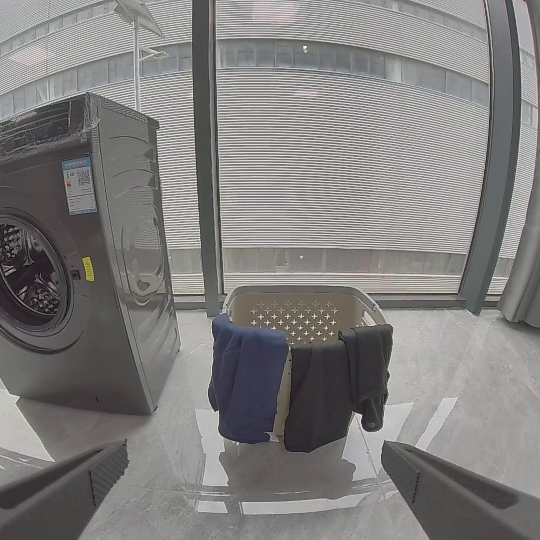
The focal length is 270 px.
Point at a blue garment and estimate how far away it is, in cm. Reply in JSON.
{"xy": [248, 356], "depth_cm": 54.1}
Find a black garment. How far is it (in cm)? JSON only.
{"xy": [367, 345], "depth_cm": 53.8}
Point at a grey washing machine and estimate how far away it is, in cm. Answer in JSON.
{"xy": [48, 204], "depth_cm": 48.3}
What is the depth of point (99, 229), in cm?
51.1
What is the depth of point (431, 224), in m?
1.282
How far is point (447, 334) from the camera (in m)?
1.163
